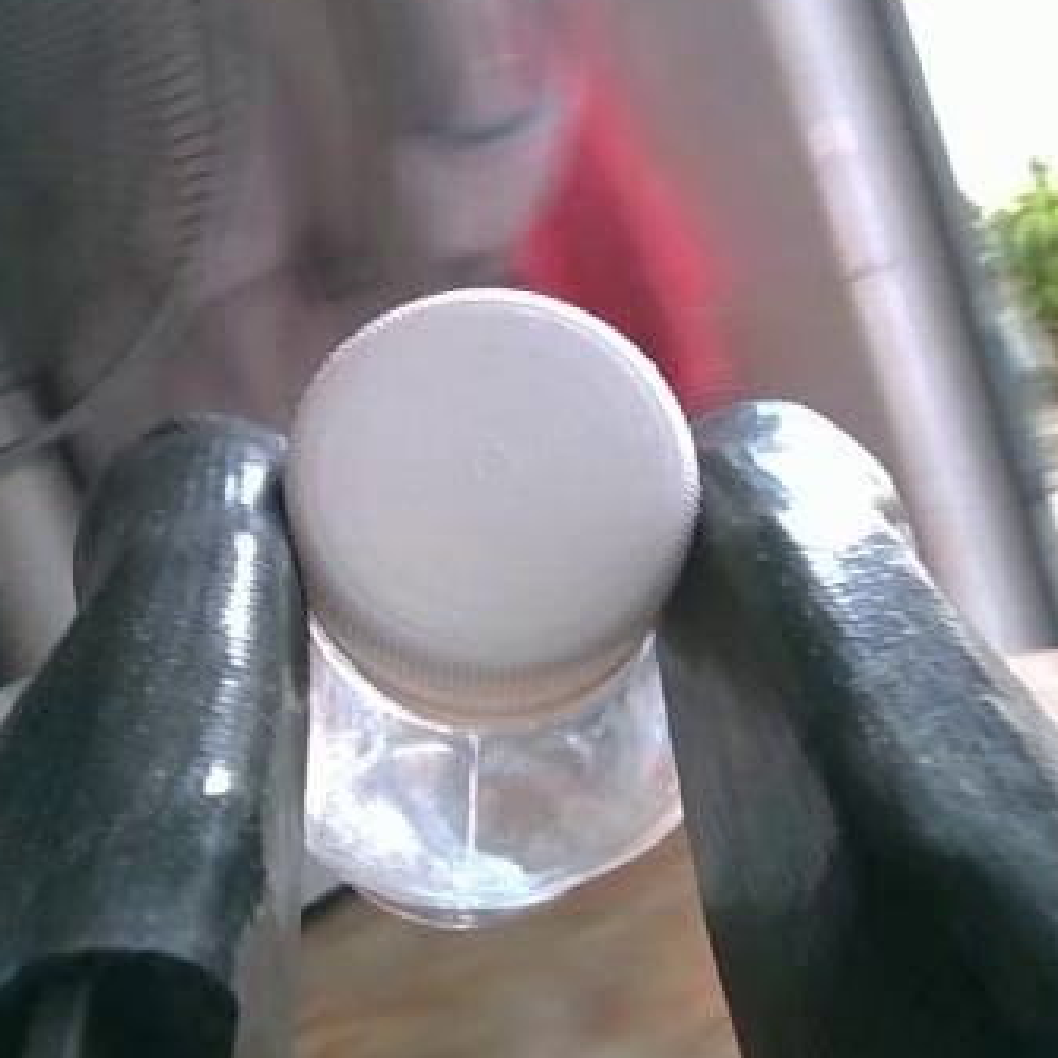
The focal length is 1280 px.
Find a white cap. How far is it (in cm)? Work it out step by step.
Location: (492, 486)
Edges: (494, 289), (494, 720)
Size in pixels = 720 − 289 = 431 px
Actual size ≈ 3.2 cm
Depth = focal length × actual size / size in pixels = 1280 × 3.2 / 431 = 9.5 cm
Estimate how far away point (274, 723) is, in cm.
6.7
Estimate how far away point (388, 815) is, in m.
0.11
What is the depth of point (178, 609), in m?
0.07
